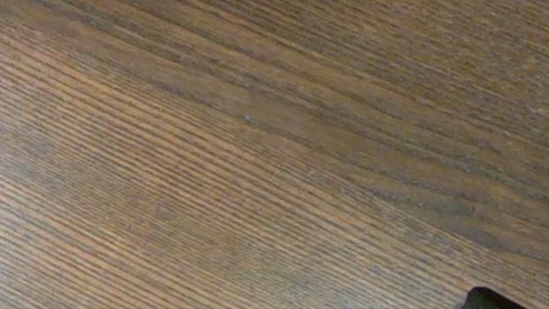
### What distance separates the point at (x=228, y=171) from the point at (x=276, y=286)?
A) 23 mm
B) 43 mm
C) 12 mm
B)

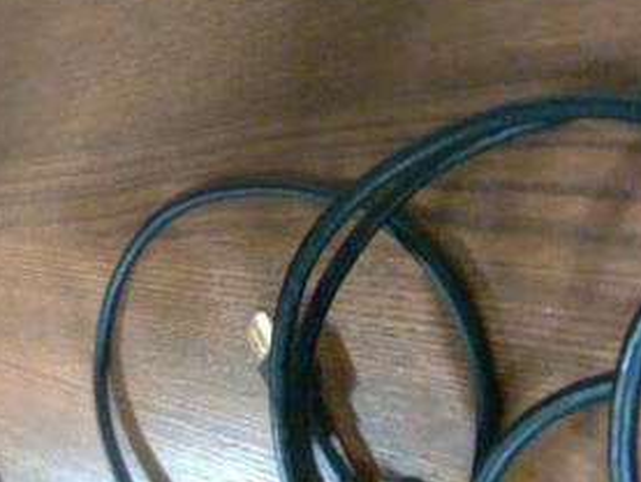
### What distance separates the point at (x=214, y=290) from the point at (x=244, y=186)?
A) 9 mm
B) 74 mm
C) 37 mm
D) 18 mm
C)

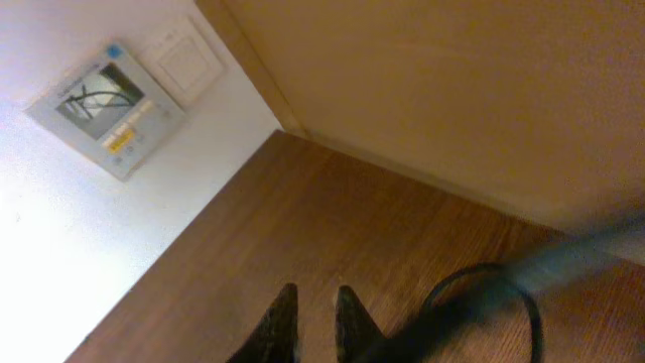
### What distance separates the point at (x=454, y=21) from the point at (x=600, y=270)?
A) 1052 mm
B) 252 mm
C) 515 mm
B)

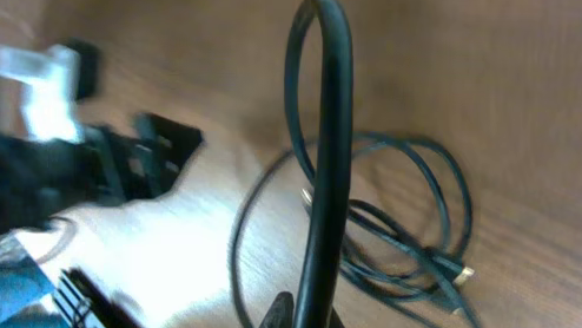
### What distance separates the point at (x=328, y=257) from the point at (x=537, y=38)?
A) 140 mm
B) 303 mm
B)

